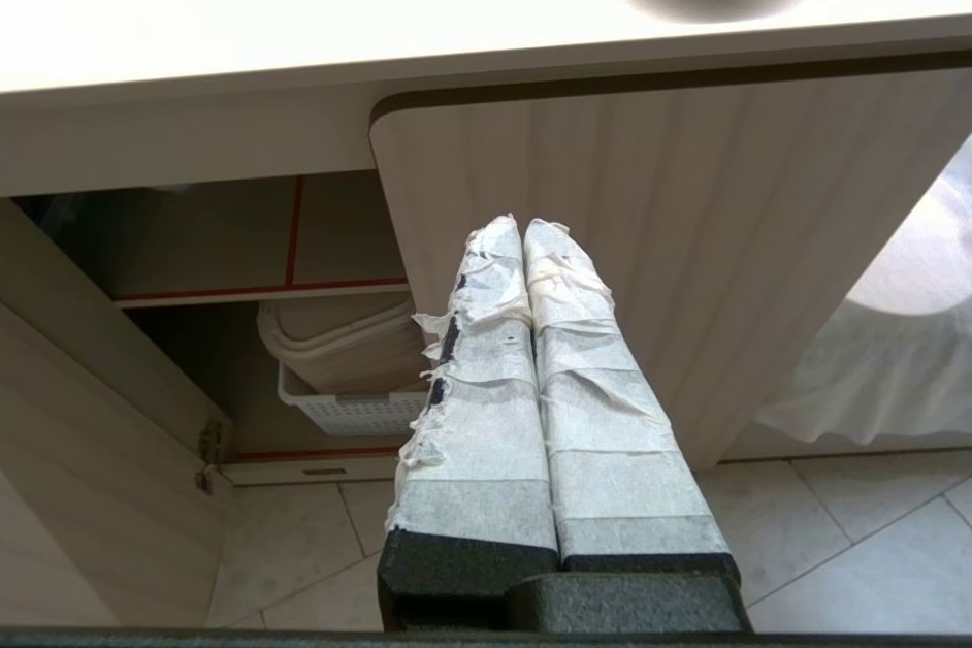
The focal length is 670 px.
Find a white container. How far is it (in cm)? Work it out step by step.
Pixel: (352, 352)
Edges: (268, 350), (423, 339)
Apparent span = sqrt((423 - 268)^2 + (350 - 339)^2) = 155 px
Physical span: about 20.9 cm
Depth = focal length * physical span / apparent span = 670 * 20.9 / 155 = 90.3 cm
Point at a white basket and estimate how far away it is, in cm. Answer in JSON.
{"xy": [361, 414], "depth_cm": 103.0}
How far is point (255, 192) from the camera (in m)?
0.905
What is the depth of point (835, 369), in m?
0.818
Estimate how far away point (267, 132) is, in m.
0.444
